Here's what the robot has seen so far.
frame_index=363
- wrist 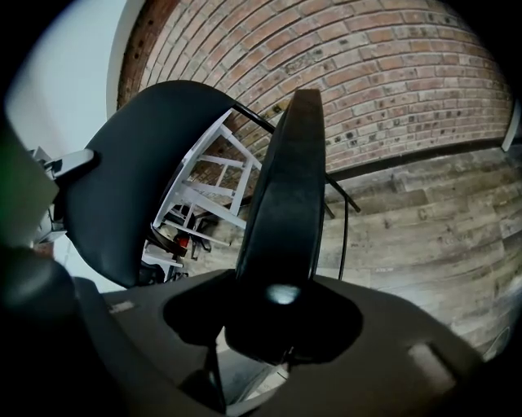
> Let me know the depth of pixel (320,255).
That's 25.7 inches.
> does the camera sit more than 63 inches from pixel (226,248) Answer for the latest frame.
no
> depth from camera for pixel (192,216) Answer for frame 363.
The camera is 55.0 inches from pixel (192,216).
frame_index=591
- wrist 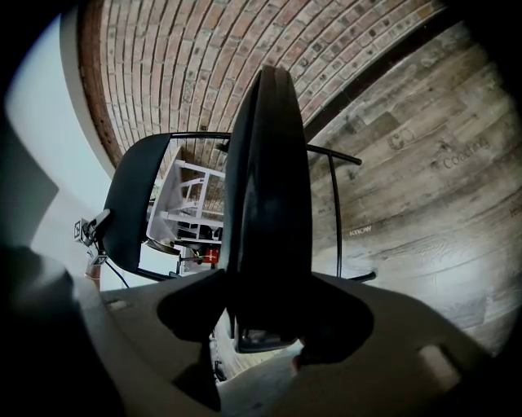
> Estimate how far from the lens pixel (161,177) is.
Roughly 36.7 inches from the viewpoint.
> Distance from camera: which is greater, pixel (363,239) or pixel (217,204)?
Pixel (217,204).
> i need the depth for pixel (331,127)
The depth is 21.6 inches.
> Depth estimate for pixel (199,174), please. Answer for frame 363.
I'd say 39.5 inches.
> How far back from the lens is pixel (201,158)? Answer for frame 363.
Depth: 21.4 inches.
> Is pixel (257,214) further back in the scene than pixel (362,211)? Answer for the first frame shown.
no
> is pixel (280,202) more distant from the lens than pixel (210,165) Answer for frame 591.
no
